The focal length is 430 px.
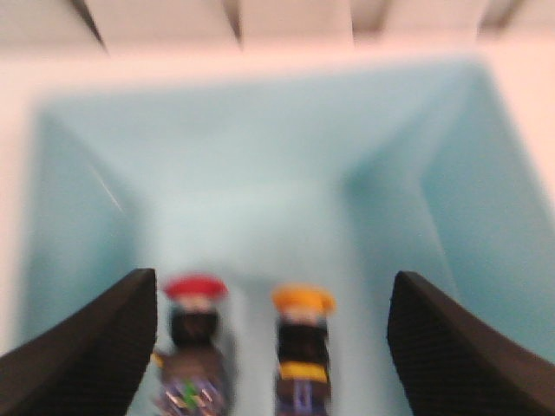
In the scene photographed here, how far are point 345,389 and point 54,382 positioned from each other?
0.236 m

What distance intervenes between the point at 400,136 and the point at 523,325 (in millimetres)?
127

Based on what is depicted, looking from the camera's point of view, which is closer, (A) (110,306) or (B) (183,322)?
(A) (110,306)

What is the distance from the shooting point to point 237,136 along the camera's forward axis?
257 millimetres

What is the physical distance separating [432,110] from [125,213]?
0.210 meters

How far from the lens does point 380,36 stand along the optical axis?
38.8 centimetres

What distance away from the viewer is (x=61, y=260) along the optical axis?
0.696 feet

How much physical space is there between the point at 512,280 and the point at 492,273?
0.017 metres

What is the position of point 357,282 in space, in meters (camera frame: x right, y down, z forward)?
(0.058, 0.059, 0.299)

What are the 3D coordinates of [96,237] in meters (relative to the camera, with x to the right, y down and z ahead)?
(-0.105, 0.024, 0.253)

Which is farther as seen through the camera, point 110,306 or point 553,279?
point 553,279

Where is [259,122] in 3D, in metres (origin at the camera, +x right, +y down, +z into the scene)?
(-0.009, -0.044, 0.249)

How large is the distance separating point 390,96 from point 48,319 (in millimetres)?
209

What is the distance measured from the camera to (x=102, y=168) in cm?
26.4

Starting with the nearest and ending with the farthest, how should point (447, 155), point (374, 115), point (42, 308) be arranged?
point (42, 308) → point (374, 115) → point (447, 155)

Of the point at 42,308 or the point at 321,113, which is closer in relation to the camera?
the point at 42,308

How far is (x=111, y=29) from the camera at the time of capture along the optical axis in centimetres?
34.5

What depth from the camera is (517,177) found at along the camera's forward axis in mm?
218

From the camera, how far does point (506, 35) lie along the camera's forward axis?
1.285 feet

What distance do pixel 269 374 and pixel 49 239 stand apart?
0.506ft

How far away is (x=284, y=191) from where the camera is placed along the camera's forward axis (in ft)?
1.037

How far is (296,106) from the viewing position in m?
0.241

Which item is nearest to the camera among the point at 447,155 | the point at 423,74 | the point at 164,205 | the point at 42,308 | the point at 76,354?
the point at 76,354
